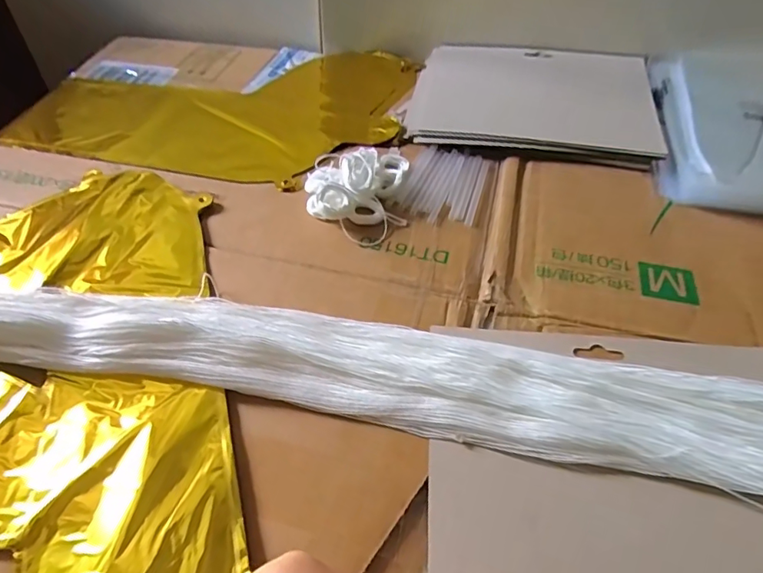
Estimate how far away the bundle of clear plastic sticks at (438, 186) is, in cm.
41.0
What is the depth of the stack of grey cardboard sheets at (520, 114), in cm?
47.2
